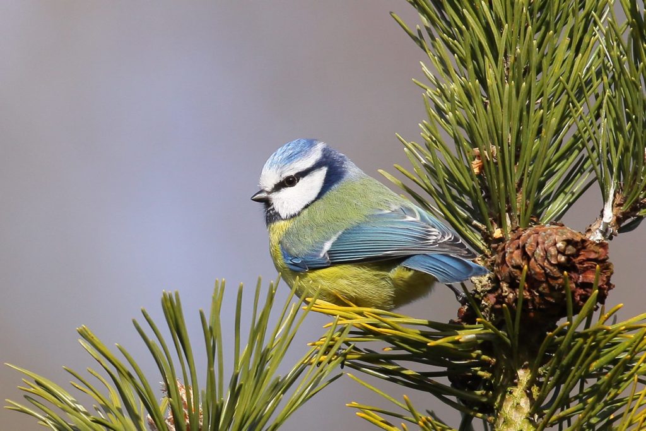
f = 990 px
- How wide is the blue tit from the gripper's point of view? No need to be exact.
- 2 inches.
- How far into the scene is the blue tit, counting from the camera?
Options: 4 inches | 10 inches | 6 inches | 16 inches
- 16 inches
